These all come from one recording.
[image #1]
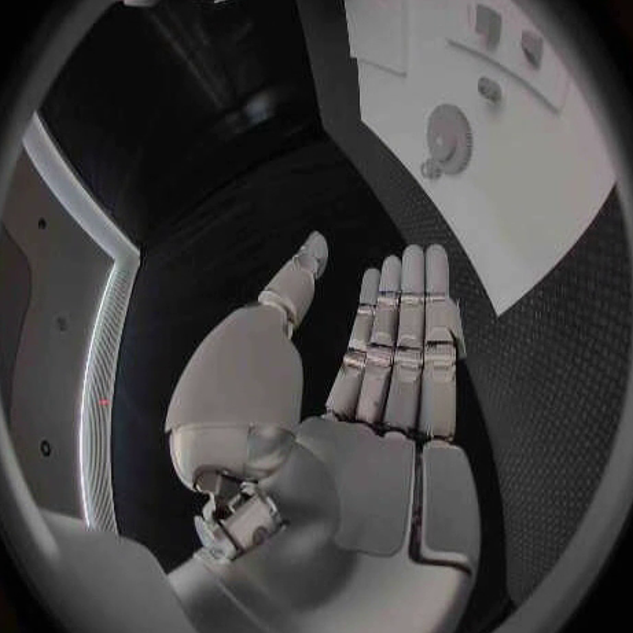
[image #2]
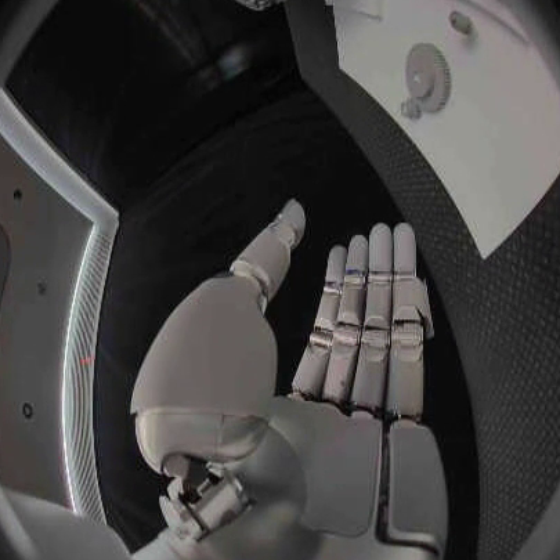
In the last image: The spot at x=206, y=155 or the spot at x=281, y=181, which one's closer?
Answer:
spot at x=281, y=181
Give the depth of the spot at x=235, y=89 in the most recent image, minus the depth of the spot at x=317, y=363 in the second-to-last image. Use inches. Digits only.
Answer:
19.8
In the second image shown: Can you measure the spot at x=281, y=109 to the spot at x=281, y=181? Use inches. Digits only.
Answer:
23.0
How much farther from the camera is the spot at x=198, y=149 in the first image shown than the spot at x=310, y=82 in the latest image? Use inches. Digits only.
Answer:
22.3
